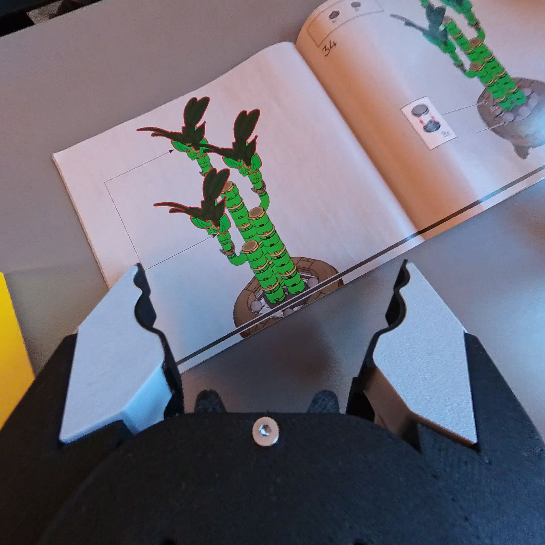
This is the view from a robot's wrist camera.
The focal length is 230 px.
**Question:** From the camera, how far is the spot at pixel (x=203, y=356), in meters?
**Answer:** Close to 0.140 meters.

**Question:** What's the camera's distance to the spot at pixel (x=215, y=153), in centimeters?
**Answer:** Depth: 16.1 centimeters.

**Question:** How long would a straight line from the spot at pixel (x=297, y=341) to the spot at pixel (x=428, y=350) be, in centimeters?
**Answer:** Close to 7.9 centimeters.

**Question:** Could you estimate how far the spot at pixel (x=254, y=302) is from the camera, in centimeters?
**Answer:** 14.5 centimeters from the camera.

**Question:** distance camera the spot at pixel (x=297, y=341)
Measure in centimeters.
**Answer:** The spot at pixel (x=297, y=341) sits about 14.1 centimeters away.

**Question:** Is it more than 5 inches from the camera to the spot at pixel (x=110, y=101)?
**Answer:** Yes

